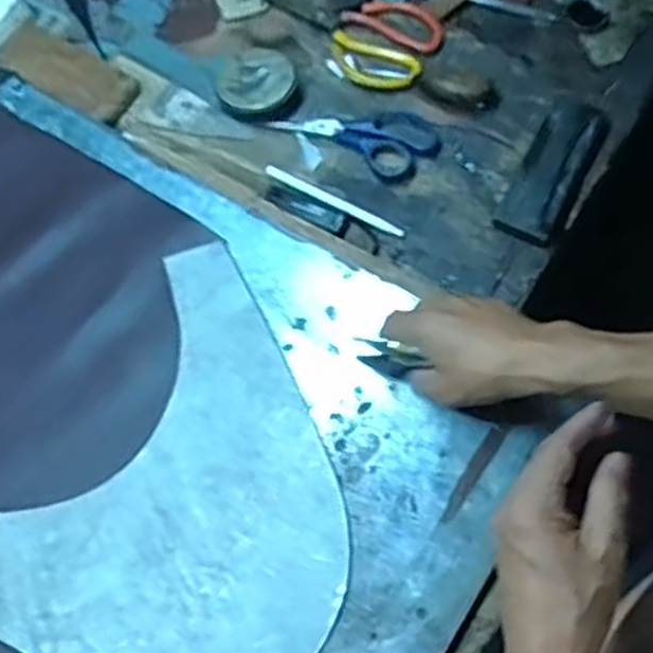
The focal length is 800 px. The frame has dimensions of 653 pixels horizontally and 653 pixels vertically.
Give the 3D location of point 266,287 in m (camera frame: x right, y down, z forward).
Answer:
(-0.048, -0.032, 0.679)

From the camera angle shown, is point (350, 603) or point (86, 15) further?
point (86, 15)

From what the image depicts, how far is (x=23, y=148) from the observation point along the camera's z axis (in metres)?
0.789

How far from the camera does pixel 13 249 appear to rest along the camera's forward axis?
76.0 centimetres

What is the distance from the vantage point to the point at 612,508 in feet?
1.298

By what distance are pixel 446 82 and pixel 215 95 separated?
0.718 feet

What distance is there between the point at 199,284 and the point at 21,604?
10.75 inches

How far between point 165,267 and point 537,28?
0.441 metres

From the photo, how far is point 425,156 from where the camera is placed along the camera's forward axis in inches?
28.84

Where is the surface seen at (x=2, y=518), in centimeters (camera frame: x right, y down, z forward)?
(-23.8, 14.3, 63.0)

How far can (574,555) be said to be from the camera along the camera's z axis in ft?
1.259

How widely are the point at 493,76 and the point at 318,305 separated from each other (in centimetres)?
29.5

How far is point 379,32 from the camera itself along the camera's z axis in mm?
792

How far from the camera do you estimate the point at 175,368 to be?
662 millimetres

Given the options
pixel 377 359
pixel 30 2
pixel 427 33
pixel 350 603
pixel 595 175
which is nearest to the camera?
pixel 350 603

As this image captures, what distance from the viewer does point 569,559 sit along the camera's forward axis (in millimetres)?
383

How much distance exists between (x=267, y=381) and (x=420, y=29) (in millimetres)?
394

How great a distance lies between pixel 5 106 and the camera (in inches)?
31.56

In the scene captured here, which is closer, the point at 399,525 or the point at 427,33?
the point at 399,525

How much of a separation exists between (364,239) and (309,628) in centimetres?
32.7

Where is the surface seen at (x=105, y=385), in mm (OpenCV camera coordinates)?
(-172, 48, 663)

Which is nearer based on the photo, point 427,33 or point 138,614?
point 138,614

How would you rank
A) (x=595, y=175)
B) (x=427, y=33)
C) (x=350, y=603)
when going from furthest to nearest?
(x=427, y=33) > (x=595, y=175) > (x=350, y=603)
